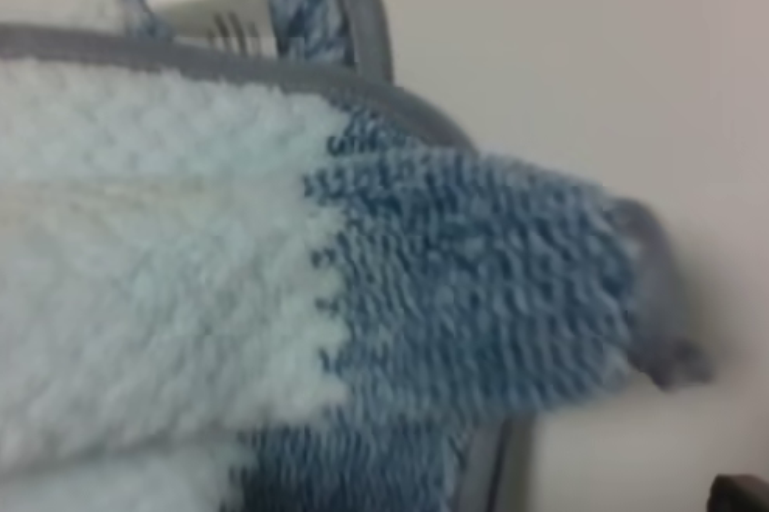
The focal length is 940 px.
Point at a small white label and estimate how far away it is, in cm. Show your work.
Location: (215, 14)
Edges: (170, 26), (271, 17)
Size in the image = sqrt((271 - 170)**2 + (26 - 17)**2) = 101 px
Real size ~ 1.9 cm
Distance = focal length * real size / size in the image = 940 * 1.9 / 101 = 17.7 cm
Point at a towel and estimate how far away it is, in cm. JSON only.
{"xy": [118, 295], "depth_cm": 14.0}
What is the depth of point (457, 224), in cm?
13.6
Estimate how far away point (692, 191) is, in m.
0.20
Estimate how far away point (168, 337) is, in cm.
14.2
